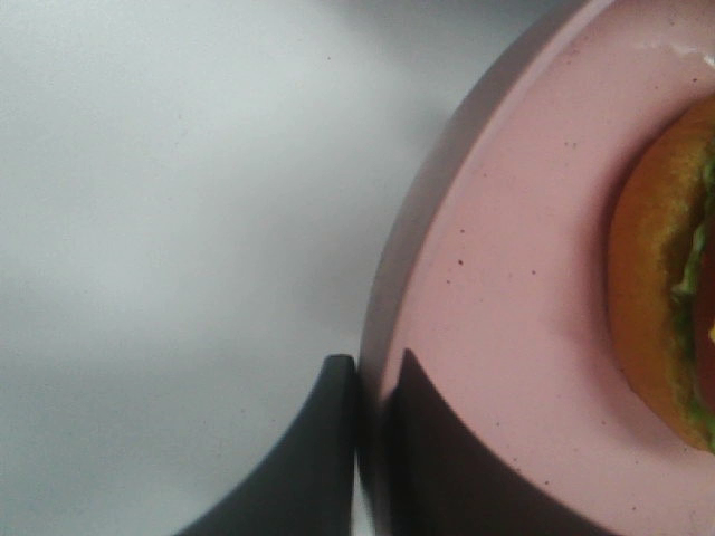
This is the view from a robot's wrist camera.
How long would a straight line from the spot at 245,149 to the spot at 156,432 be? Use m.
0.115
is the camera less than 0.06 m away from the spot at 528,310
no
Please determine whether the spot at 313,480 is closer to the camera than the spot at 245,149.
yes
